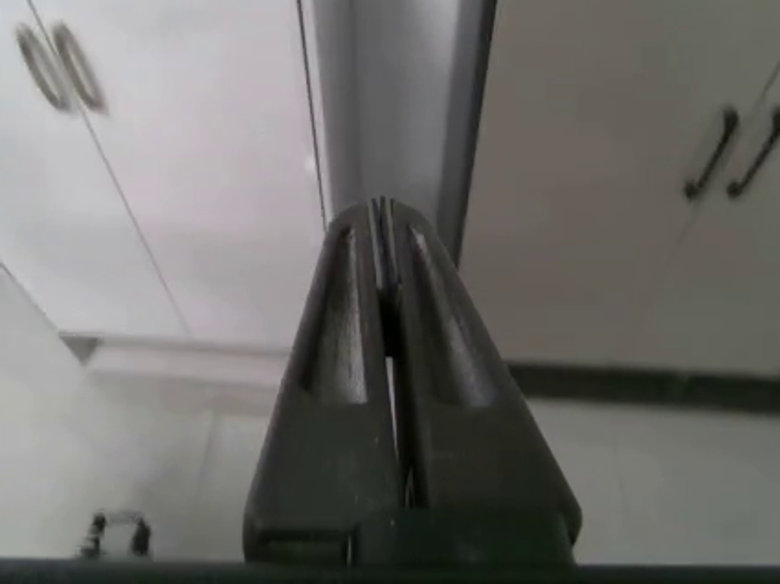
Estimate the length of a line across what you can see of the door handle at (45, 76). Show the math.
Physical size ≈ 10.6 cm
Edge pixels: (20, 26), (62, 111)
Apparent size = √((62 - 20)² + (111 - 26)²) = 95 px
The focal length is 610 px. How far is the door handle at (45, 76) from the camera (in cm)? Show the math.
Distance from the camera = focal length × physical size / apparent size = 610 × 10.6 / 95 = 68.1 cm
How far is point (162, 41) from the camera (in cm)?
63.4
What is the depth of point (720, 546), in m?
1.02
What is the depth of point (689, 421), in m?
1.14
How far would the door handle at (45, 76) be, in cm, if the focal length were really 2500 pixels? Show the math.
Distance from the camera = focal length × physical size / apparent size = 2500 × 10.6 / 95 = 278.9 cm
